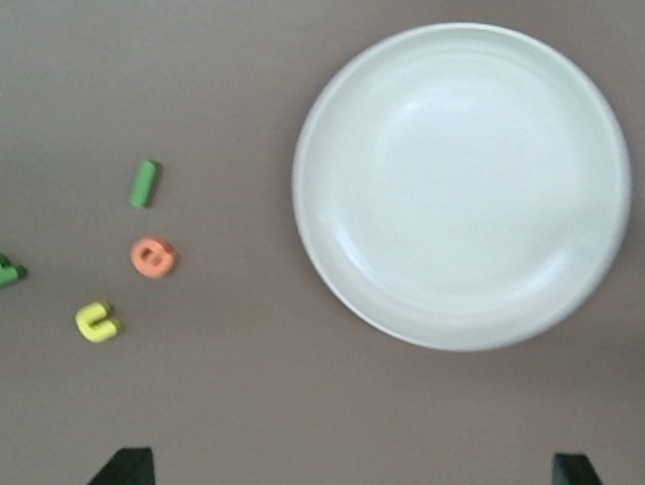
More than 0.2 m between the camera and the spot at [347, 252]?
Yes.
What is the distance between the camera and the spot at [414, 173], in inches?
The depth is 16.5 in.
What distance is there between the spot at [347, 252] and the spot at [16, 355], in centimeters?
I'd say 25.5 cm.
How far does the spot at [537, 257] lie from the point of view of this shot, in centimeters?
About 41.5 cm from the camera.
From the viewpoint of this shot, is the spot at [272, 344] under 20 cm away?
No.
